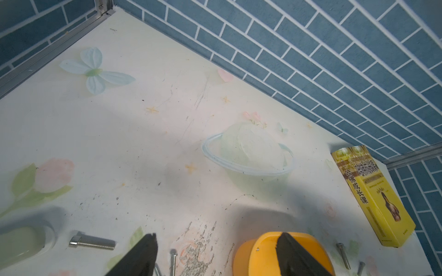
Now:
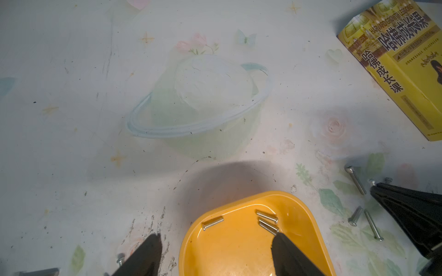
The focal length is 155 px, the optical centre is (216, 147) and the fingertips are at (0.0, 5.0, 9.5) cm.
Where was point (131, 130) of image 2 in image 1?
[204, 151]
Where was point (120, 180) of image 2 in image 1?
[188, 184]
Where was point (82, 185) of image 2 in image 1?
[159, 176]
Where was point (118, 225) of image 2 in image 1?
[177, 222]
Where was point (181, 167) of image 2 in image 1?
[233, 195]
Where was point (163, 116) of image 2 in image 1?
[227, 152]
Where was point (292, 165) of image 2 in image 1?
[304, 226]
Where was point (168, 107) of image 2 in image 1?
[231, 148]
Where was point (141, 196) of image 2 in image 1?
[200, 205]
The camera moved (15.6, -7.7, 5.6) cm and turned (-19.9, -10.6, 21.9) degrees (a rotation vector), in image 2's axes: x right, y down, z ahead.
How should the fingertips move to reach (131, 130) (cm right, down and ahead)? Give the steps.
In image 1: (204, 151)
Lens distortion: small
With the camera's turn undone = (204, 151) rotated by (19.9, 10.6, -21.9) degrees = (224, 95)
Parallax in x = 224 - 131 = 93 px
Pixels from centre = 224 - 216 = 8 px
Depth = (focal length · move right - pixels from centre · move ahead) / parallax = (155 · 15.6 - 8 · 5.6) / 93 = (2418 - 44.8) / 93 = 2373.2 / 93 = 25.5 cm
Right of the camera = (x - centre x) · depth / focal length = (131 - 216) · 25.5 / 155 = -14.0 cm
Down from the camera = (y - centre y) · depth / focal length = (130 - 147) · 25.5 / 155 = -2.8 cm
From the fingertips = (right, down, depth) - fingertips = (-14.0, -2.8, 25.5) - (0.0, 5.0, 9.5) = (-14.0, -7.8, 16.0) cm
Between the fingers? no
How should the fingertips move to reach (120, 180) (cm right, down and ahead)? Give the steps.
In image 1: (188, 184)
Lens distortion: small
With the camera's turn undone = (188, 184) rotated by (19.9, 10.6, -21.9) degrees = (222, 133)
Parallax in x = 222 - 120 = 102 px
Pixels from centre = 222 - 216 = 6 px
Depth = (focal length · move right - pixels from centre · move ahead) / parallax = (155 · 15.6 - 6 · 5.6) / 102 = (2418 - 33.6) / 102 = 2384.4 / 102 = 23.4 cm
Right of the camera ≈ -14.4 cm
Down from the camera ≈ 4.6 cm
From the fingertips = (right, down, depth) - fingertips = (-14.4, 4.6, 23.4) - (0.0, 5.0, 9.5) = (-14.4, -0.4, 13.9) cm
Between the fingers? no
